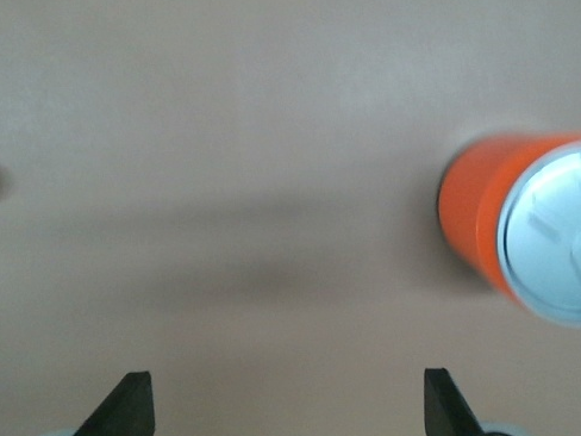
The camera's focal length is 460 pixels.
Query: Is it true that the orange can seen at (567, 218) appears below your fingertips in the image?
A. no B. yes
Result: A. no
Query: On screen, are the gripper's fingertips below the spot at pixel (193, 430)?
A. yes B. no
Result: B. no
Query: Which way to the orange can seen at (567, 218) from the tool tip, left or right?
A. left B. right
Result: B. right
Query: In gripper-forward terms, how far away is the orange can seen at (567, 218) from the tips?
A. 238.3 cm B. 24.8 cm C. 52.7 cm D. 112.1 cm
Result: B. 24.8 cm
